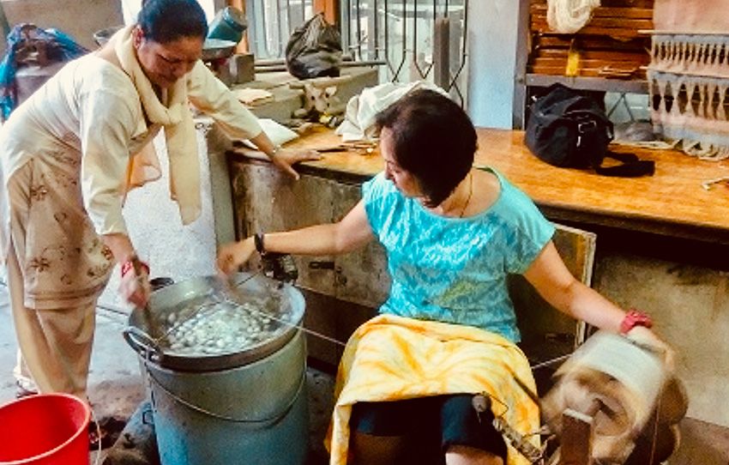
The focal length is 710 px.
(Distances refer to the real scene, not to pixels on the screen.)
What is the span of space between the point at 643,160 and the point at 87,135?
6.85ft

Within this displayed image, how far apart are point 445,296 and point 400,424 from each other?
1.41ft

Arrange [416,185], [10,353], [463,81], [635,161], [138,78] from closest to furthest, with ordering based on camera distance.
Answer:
[416,185]
[138,78]
[635,161]
[10,353]
[463,81]

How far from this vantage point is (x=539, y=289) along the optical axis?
2.20 meters

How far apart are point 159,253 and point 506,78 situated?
7.81 ft

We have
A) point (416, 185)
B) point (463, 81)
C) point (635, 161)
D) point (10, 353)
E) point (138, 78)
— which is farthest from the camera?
point (463, 81)

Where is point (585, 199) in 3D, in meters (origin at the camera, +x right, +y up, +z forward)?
(0.77, 0.11, 2.47)

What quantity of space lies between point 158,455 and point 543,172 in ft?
6.06

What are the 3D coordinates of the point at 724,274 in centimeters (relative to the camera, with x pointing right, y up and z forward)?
(121, -14, 238)

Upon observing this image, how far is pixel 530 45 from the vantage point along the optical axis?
324cm

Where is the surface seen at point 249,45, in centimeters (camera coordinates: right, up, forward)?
(-89, 145, 551)

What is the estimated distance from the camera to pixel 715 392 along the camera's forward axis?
8.41 ft

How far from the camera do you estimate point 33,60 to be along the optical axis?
3.20 meters

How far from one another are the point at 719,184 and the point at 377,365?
1471 millimetres

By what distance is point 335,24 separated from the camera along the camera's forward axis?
484 cm

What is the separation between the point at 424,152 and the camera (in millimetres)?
1916

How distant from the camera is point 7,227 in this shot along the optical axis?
265cm

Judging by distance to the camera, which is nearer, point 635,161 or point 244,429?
point 244,429

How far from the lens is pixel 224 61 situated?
356 centimetres

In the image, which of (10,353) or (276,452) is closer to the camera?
(276,452)

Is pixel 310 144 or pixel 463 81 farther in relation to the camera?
pixel 463 81

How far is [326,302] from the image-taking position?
317 cm

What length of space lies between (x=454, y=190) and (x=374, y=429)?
28.1 inches
